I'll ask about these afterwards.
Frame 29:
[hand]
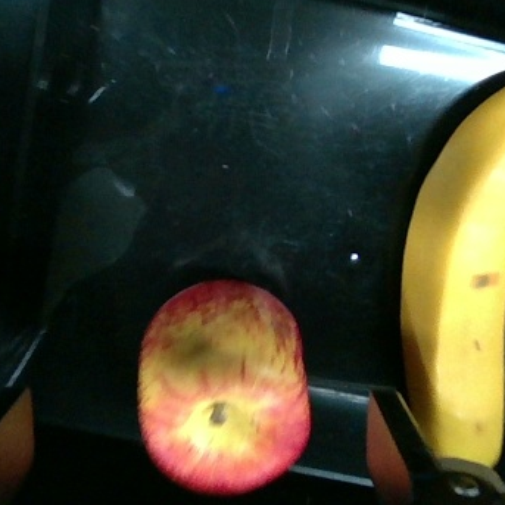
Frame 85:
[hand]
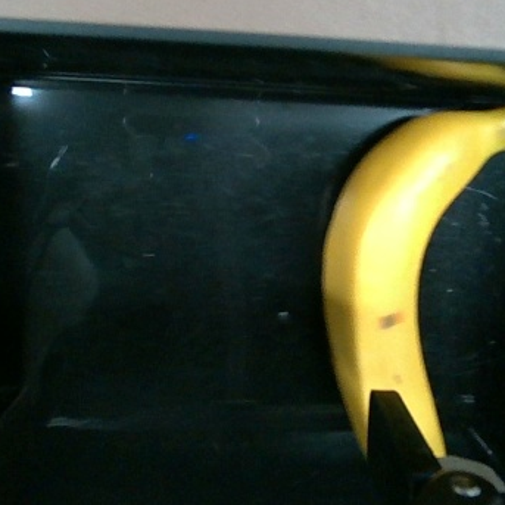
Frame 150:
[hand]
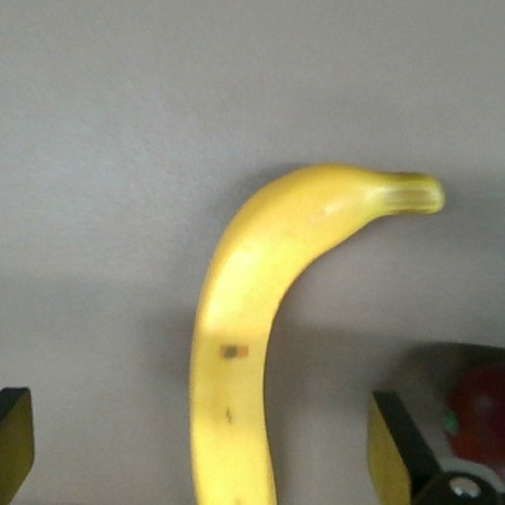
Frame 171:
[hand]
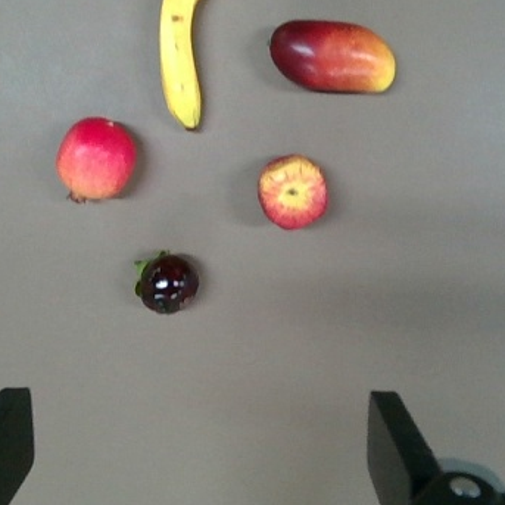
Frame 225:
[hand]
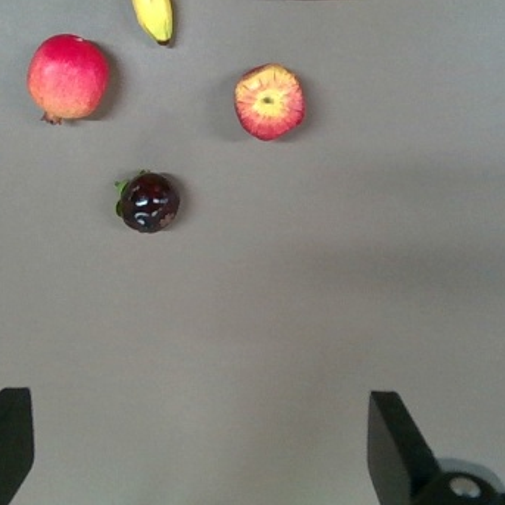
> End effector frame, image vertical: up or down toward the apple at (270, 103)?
up
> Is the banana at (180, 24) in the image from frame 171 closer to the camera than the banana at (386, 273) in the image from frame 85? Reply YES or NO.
NO
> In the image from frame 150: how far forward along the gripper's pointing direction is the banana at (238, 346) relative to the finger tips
7.3 cm
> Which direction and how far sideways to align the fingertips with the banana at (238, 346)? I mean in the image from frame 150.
right: 1.2 cm
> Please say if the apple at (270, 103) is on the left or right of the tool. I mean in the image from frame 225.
right
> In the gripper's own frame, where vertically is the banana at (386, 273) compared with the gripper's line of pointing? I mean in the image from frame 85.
up: 2.9 cm
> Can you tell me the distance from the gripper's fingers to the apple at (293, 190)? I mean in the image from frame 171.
38.2 cm
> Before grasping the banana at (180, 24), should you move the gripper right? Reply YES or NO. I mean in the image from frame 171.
NO
